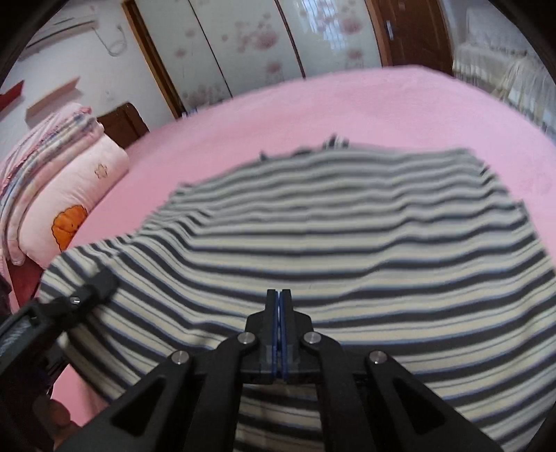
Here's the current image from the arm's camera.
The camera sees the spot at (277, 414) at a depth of 8.7 centimeters.
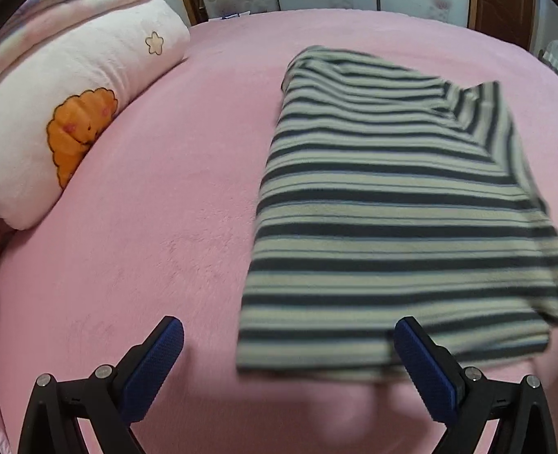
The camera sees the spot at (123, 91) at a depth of 36.5 centimeters.
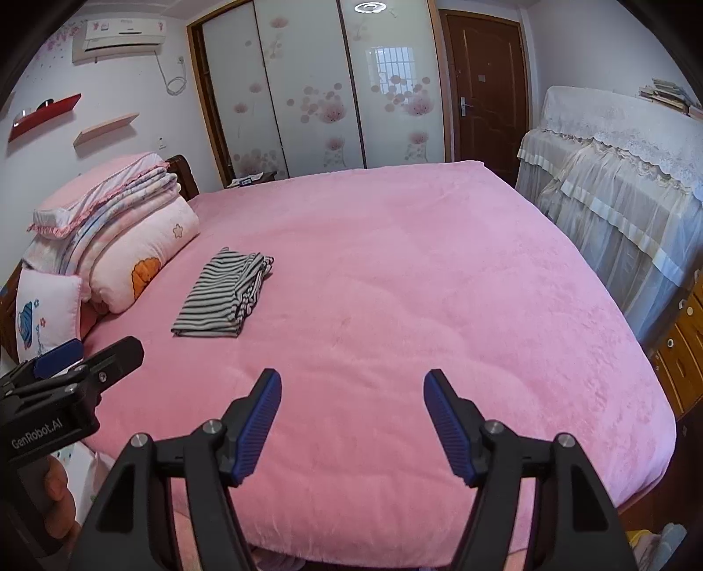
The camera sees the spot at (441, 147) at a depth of 187.6 centimeters.
